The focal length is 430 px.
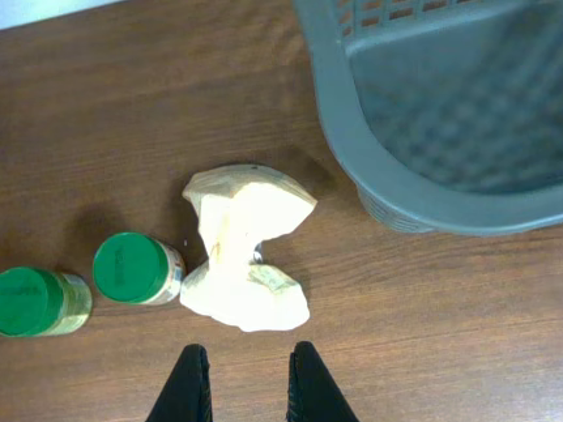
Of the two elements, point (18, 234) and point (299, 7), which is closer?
point (299, 7)

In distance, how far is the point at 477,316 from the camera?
0.425 m

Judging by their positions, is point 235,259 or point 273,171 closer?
point 235,259

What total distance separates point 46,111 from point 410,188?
0.519 meters

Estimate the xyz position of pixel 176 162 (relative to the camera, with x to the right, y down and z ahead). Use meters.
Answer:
(-0.124, -0.057, 0.502)

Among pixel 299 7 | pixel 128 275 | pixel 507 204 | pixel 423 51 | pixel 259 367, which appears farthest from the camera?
pixel 423 51

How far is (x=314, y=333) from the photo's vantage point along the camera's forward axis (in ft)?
1.439

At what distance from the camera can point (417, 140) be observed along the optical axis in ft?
1.484

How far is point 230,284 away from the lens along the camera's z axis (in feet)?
1.303

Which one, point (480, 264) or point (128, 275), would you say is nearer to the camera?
point (128, 275)

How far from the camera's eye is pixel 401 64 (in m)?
0.477

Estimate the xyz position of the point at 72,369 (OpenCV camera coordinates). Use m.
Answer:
(-0.230, 0.174, 0.457)

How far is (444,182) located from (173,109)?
0.325 metres

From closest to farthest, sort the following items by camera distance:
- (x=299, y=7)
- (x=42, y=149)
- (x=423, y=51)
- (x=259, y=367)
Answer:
(x=299, y=7), (x=259, y=367), (x=423, y=51), (x=42, y=149)

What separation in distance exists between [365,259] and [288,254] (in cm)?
8.2

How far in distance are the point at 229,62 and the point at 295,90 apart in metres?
0.094

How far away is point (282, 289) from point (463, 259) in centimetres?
18.9

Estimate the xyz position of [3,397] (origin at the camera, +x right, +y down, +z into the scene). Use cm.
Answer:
(-31.0, 20.8, 45.8)

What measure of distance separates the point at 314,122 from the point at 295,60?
84mm

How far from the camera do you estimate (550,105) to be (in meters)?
0.450

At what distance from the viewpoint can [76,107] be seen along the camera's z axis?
536 millimetres

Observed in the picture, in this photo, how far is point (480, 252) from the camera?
44.0 centimetres

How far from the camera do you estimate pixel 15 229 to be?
19.89 inches
